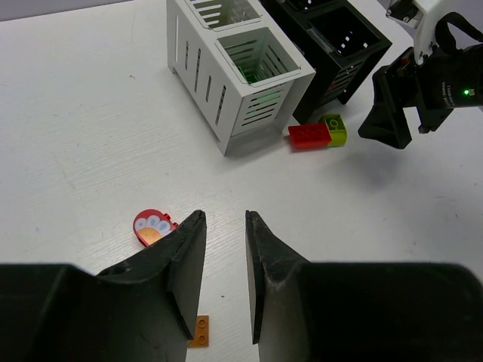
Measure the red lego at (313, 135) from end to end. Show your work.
True size ≈ 6.3 cm
Edges: (291, 138), (330, 134)
Apparent size = √((330 - 291)² + (138 - 134)²) = 39 px
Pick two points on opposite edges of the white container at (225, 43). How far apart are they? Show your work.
True size ≈ 15.2 cm
Edges: (188, 88), (281, 30)
Apparent size = √((281 - 188)² + (88 - 30)²) = 110 px
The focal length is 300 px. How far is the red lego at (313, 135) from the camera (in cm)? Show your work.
Depth = focal length × true size / apparent size = 300 × 6.3 / 39 = 48.5 cm
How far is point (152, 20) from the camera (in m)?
0.519
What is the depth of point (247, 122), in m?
0.407
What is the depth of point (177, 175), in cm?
40.8
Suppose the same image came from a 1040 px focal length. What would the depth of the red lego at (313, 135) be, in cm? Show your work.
Depth = focal length × true size / apparent size = 1040 × 6.3 / 39 = 168.0 cm
